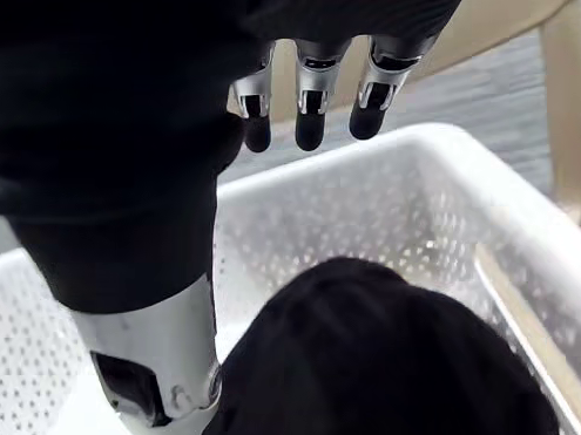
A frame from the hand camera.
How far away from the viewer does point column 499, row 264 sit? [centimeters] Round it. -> approximately 16 centimeters
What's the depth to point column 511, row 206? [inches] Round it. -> approximately 6 inches
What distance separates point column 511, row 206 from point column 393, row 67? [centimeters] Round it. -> approximately 8 centimeters
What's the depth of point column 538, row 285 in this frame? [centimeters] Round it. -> approximately 14 centimeters
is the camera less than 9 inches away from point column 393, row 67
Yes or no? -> yes
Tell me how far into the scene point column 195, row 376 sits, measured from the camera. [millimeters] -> approximately 69 millimeters
